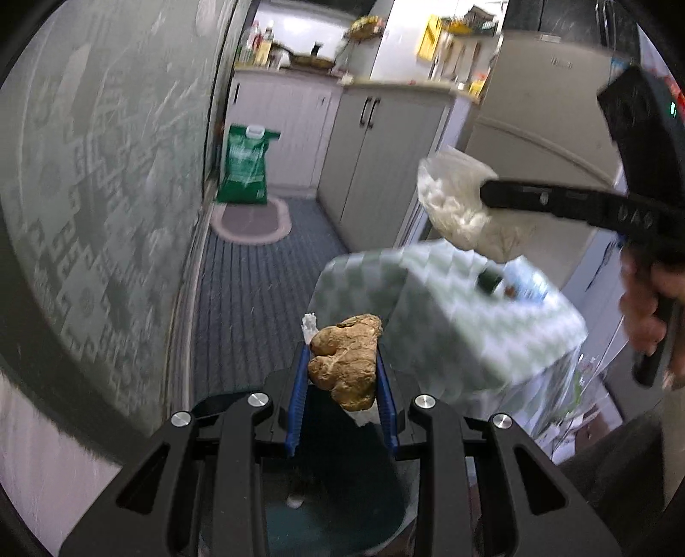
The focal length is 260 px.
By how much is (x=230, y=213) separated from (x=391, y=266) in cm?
110.8

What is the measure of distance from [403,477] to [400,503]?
34 millimetres

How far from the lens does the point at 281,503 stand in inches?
14.05

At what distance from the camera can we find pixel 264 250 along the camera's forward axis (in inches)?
39.66

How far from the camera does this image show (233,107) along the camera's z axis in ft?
3.406

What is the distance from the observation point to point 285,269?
0.955 meters

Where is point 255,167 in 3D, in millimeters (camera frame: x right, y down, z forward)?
(-431, -594, 1203)

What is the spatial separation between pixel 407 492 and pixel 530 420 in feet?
0.507

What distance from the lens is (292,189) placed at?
4.833 feet

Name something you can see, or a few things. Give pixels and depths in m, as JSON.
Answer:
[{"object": "crushed plastic bottle", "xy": [529, 285], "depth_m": 0.286}, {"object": "dark teal bin", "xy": [342, 506], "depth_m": 0.344}, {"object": "green-checked cloth", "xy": [449, 316], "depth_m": 0.211}, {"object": "oval mat", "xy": [253, 221], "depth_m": 1.162}, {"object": "fridge", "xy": [535, 141], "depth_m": 0.377}, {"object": "white bag", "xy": [454, 201], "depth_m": 0.133}]

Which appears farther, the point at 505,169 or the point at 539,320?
the point at 505,169

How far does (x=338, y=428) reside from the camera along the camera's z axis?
34.7cm

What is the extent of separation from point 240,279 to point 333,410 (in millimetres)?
635

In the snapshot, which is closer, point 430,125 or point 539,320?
point 539,320

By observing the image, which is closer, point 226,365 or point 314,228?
point 226,365

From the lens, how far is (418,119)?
2.119 feet

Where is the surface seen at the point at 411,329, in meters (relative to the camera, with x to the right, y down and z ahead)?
(0.075, 0.048, 0.265)

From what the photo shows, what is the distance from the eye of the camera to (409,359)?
0.285 m
